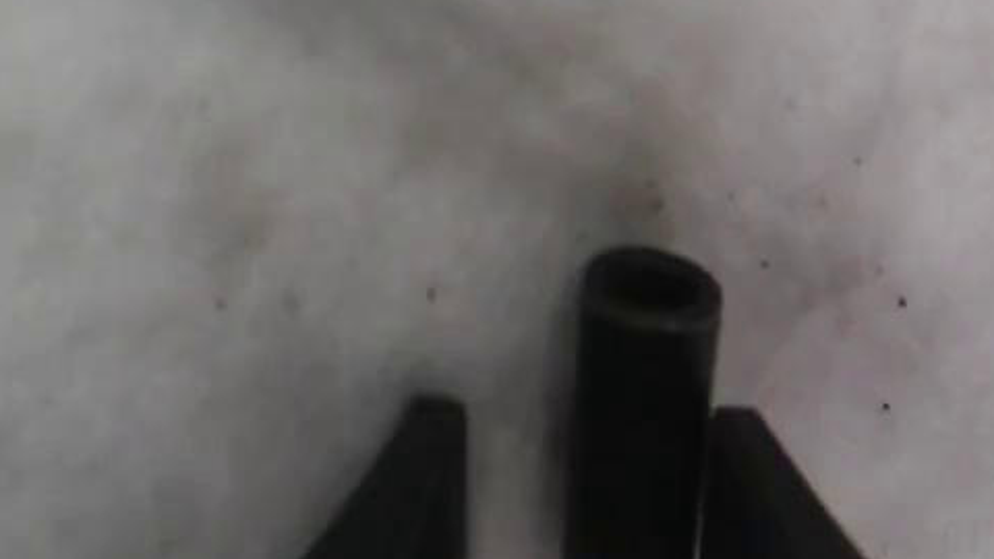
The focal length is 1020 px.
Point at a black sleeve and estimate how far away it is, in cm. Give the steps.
Location: (638, 439)
Endpoints: (569, 436), (707, 450)
Span in the image = sqrt((707 - 569)^2 + (450 - 436)^2) = 139 px
Actual span: about 1.6 cm
Depth = focal length * actual span / span in the image = 1020 * 1.6 / 139 = 11.7 cm
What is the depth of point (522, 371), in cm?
12.4
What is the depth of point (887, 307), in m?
0.146
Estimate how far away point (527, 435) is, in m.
0.127
